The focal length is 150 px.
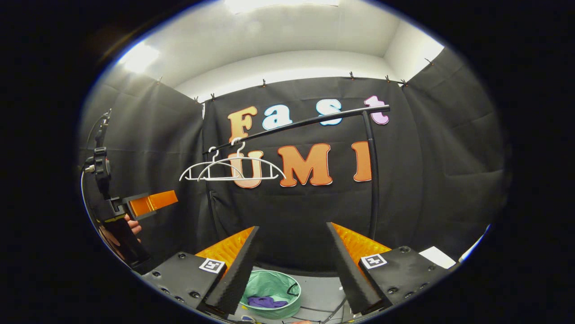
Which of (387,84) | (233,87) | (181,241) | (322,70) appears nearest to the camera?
(181,241)

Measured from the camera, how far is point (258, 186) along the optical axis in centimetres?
110.4

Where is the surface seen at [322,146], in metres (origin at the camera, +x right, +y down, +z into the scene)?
(0.240, -0.157, 0.996)

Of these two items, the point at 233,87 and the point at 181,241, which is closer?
the point at 181,241

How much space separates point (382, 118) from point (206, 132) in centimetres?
160.4

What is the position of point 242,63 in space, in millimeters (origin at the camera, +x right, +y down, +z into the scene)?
(-720, -1805, 1617)

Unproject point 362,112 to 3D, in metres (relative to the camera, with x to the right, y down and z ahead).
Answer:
(0.185, -0.149, 0.303)

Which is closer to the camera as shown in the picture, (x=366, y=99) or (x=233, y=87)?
(x=366, y=99)

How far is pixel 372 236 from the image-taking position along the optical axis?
273 mm

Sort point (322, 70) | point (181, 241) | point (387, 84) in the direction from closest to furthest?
point (181, 241) → point (387, 84) → point (322, 70)

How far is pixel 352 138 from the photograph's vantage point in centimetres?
95.4

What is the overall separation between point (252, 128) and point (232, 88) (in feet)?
3.355

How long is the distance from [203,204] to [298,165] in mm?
933

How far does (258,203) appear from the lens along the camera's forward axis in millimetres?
1092

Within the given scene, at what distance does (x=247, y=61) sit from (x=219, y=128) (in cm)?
146.2

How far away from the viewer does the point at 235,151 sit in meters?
1.164

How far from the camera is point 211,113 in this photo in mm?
1277

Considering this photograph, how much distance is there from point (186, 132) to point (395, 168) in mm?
1808

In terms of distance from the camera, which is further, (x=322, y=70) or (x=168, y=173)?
(x=322, y=70)

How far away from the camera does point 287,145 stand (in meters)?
1.055

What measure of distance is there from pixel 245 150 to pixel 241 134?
0.171 m

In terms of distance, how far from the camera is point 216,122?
124.6 cm

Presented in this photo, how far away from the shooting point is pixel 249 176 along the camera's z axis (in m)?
1.122
